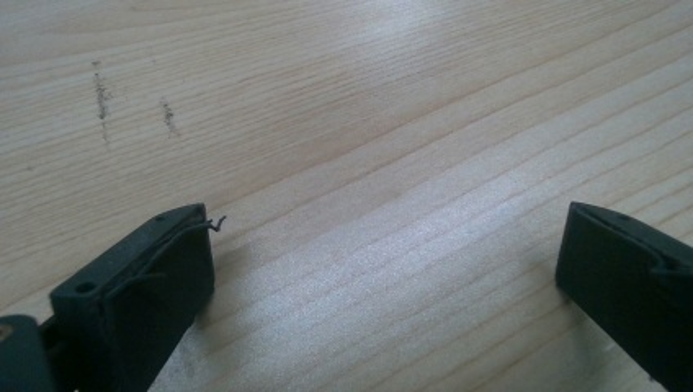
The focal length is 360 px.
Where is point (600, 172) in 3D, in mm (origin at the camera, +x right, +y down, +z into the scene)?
(81, -8, 112)

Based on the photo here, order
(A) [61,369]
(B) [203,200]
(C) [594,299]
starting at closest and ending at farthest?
(A) [61,369] < (C) [594,299] < (B) [203,200]

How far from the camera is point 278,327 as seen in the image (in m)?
0.09

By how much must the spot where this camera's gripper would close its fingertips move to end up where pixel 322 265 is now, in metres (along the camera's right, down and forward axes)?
(-0.016, 0.012, -0.014)

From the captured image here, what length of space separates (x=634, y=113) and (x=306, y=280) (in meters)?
0.12

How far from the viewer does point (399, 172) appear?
11.3 centimetres

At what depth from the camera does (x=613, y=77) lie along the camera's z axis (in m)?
0.13

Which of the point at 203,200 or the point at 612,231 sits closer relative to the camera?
the point at 612,231

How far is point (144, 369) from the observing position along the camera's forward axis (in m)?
0.06

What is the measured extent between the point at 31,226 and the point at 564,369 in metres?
0.15

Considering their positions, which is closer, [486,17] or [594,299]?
[594,299]

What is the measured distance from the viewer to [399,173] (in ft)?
0.37

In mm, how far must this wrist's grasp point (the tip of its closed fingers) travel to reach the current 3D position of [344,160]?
22

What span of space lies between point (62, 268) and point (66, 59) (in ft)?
0.28

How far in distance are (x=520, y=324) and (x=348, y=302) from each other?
1.78 inches

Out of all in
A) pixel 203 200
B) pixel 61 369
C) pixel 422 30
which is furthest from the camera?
pixel 422 30

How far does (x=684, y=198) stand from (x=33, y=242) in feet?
0.64

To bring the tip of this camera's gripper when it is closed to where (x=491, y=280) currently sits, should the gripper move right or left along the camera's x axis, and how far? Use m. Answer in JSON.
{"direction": "right", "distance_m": 0.030}

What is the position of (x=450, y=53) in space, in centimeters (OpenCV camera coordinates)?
(4.0, -5.5, 13.5)

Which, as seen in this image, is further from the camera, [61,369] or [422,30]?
[422,30]

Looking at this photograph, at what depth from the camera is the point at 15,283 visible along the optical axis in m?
0.10

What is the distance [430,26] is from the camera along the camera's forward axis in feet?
0.46

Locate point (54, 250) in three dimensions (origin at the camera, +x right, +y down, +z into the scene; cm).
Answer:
(-8.5, 1.6, 10.2)

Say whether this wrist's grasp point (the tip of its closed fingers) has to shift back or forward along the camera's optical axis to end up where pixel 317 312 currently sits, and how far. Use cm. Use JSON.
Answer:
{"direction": "back", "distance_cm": 2.0}

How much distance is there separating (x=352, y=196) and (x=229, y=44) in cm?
8.1

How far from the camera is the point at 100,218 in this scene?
10.6 centimetres

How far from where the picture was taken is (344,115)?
0.12m
